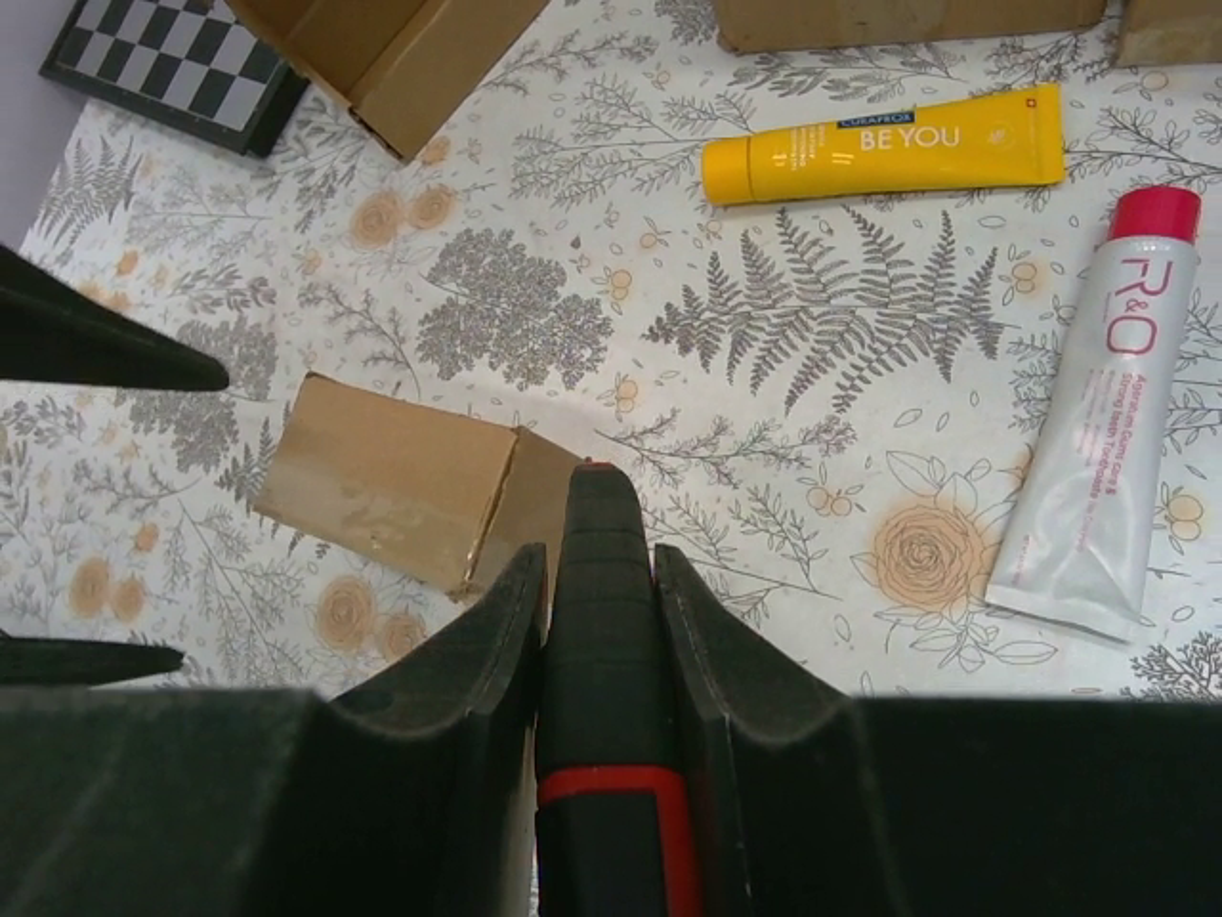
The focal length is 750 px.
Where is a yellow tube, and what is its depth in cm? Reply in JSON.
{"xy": [881, 146], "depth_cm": 31.8}
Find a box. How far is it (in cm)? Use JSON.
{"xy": [390, 478], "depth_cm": 27.7}
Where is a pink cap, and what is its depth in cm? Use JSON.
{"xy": [1158, 214], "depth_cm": 26.4}
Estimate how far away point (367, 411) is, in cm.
28.9
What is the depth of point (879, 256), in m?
0.331
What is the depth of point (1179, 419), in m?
0.273
